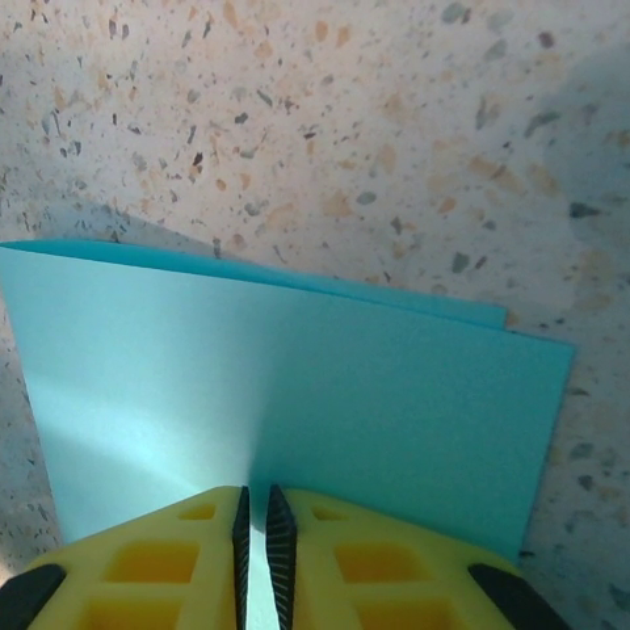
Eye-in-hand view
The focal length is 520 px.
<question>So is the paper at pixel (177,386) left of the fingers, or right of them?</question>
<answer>left</answer>
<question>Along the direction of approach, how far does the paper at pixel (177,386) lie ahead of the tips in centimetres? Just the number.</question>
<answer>1.3</answer>
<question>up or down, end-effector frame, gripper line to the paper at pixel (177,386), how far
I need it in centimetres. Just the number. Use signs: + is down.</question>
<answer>-1.8</answer>
